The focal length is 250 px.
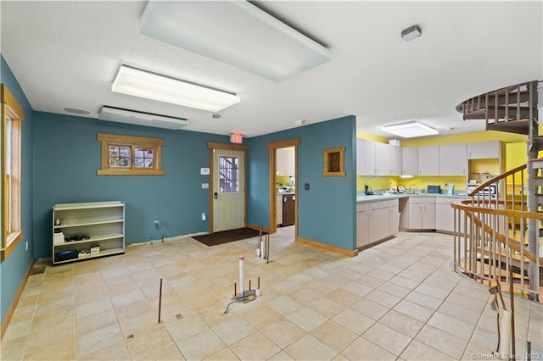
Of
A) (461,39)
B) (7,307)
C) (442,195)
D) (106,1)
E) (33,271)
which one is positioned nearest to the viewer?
(106,1)

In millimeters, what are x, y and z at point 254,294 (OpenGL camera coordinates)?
(-185, -1276, -2828)

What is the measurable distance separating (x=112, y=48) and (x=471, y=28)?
2787mm

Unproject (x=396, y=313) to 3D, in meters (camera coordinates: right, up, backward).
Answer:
(1.24, -1.31, -2.50)

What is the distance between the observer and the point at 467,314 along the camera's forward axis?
2.46 meters

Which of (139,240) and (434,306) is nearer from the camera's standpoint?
(434,306)

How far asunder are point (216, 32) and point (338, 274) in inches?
124

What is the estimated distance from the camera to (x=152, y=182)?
16.8ft

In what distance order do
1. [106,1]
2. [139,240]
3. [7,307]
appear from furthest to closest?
1. [139,240]
2. [7,307]
3. [106,1]

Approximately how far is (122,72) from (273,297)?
2.80m

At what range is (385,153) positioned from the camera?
20.1 ft

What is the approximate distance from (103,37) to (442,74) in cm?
316

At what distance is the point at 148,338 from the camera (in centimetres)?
211

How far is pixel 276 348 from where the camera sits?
6.51 feet

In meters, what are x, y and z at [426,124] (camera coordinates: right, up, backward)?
(3.08, 1.10, -5.02)

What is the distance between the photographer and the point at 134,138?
4879mm

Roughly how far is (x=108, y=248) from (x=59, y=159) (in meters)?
1.70

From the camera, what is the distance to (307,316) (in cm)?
243

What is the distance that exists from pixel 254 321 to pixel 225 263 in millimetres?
1664

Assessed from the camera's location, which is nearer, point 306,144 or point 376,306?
point 376,306

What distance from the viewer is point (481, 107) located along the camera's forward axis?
3.51 m

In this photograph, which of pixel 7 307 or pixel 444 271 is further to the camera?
pixel 444 271

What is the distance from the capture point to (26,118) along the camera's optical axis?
342 cm
